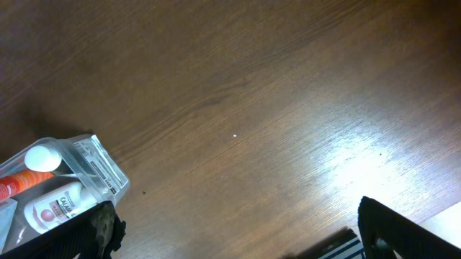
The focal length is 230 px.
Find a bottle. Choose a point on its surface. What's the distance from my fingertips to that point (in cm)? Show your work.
Where the fingertips would meet: at (227, 214), depth ~ 9.5 cm
Bottle: at (16, 183), depth ~ 30.2 cm
Forward = object depth - fingertip depth = 30.2 - 9.5 = 20.7 cm
Right of the fingertips ~ -27.6 cm
Down from the fingertips ~ 3.6 cm
Total distance = sqrt(forward**2 + right**2 + down**2) = sqrt(20.7**2 + (-27.6)**2 + 3.6**2) = 34.7 cm
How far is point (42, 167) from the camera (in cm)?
27.2
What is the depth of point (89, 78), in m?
0.359
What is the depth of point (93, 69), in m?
0.357
